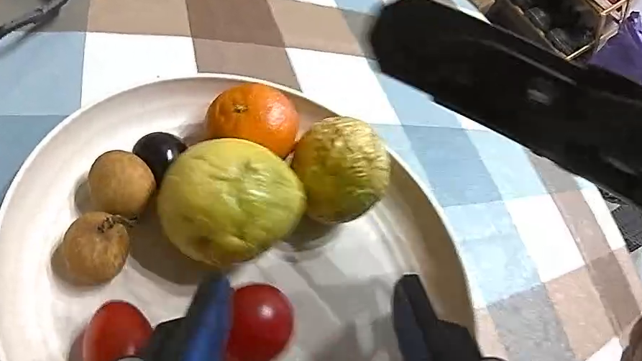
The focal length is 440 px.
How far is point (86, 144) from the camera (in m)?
0.165
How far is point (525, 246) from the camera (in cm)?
27.2
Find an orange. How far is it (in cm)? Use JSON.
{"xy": [253, 112], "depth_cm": 18.2}
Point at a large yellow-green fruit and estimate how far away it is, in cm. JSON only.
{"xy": [229, 200], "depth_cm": 14.5}
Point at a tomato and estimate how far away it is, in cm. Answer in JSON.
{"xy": [261, 310], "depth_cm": 14.2}
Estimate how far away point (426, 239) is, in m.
0.212
